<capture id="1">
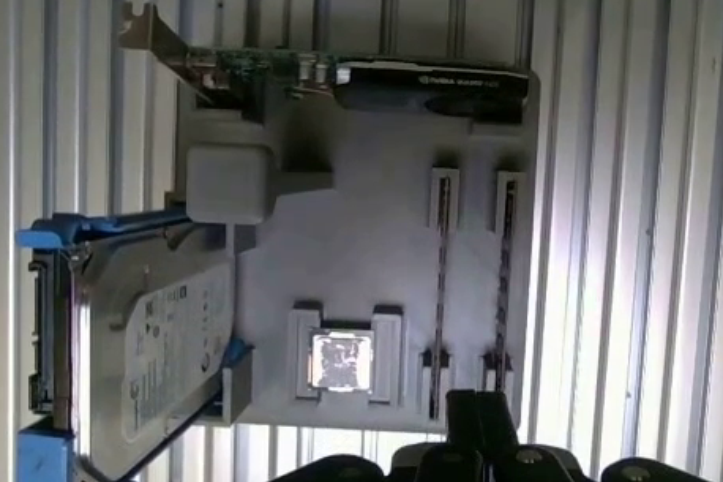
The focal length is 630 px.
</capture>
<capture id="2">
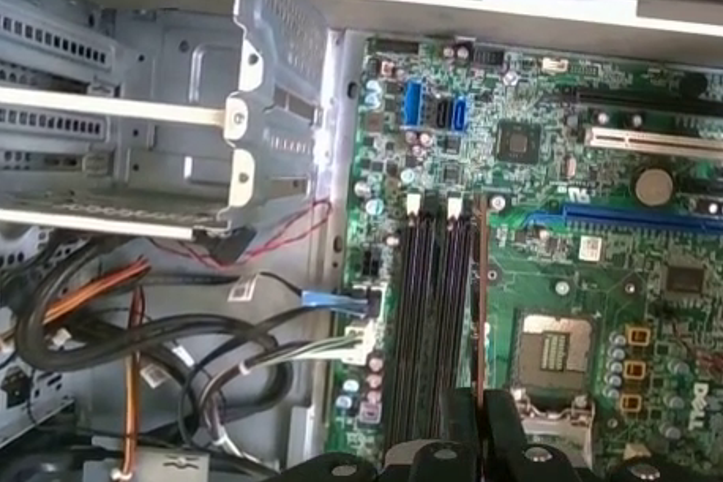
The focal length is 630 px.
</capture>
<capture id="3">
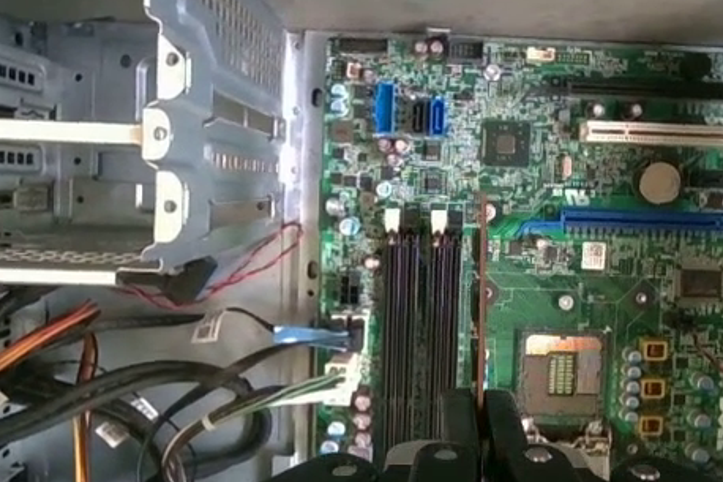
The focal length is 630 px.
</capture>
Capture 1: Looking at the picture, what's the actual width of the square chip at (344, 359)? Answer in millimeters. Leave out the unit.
35
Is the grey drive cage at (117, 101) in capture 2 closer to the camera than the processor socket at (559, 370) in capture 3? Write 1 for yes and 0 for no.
1
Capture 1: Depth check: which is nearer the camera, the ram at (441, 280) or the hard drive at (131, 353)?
hard drive
